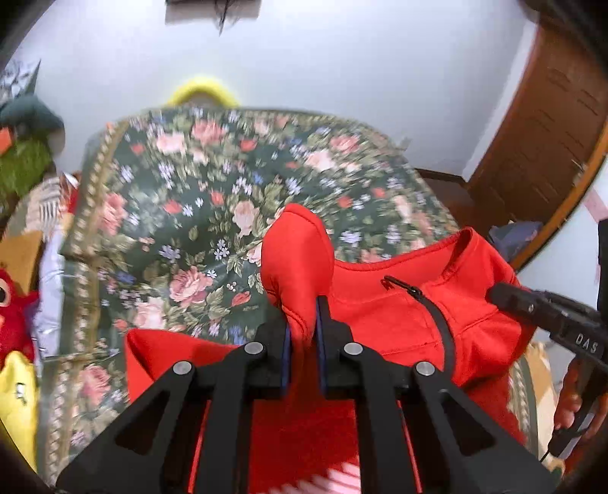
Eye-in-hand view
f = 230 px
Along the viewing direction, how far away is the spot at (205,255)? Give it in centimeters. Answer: 29.1 cm.
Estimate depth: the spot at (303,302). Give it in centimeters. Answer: 10.0 cm.
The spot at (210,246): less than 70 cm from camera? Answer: Yes.
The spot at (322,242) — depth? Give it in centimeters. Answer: 12.9 cm.
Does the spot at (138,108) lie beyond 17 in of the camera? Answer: Yes.
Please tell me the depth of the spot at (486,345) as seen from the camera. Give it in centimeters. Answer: 10.6 cm.
